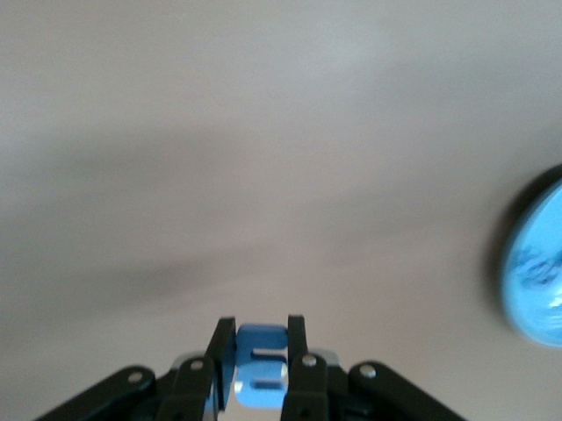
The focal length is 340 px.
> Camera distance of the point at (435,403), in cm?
9.4
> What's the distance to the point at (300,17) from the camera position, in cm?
23.7
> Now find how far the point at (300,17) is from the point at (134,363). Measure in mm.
306
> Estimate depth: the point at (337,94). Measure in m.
0.258
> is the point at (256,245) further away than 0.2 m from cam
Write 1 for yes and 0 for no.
1
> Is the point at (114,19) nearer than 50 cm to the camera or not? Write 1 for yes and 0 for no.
1
